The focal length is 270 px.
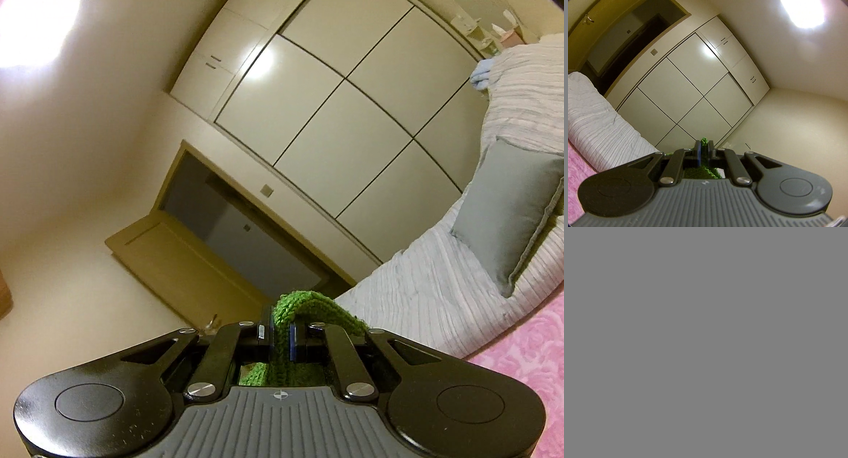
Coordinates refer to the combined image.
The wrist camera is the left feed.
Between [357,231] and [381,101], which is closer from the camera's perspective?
[381,101]

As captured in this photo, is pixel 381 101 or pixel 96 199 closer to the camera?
pixel 381 101

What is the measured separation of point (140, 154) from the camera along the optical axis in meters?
2.236

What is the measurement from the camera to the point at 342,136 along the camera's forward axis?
1583 millimetres

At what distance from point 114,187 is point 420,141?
2.579 m

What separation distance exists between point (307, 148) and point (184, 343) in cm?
172.5

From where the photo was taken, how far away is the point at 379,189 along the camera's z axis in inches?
65.17

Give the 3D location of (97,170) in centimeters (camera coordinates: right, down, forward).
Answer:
(-157.8, -53.1, 190.7)

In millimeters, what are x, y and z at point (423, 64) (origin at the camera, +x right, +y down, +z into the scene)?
(790, -948, 1178)

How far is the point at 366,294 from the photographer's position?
109.5 centimetres

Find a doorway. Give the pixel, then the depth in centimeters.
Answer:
(227, 227), 244.8 centimeters

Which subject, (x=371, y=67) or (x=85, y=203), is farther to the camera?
(x=85, y=203)

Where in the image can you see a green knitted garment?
(300,311)

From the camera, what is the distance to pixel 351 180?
169.7 centimetres

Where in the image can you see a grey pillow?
(513,212)

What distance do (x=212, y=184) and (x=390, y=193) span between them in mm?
1451

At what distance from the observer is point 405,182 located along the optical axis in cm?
156.2

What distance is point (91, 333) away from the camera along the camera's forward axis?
1480mm

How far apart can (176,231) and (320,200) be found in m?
1.423

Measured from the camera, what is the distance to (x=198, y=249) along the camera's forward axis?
245.6 cm
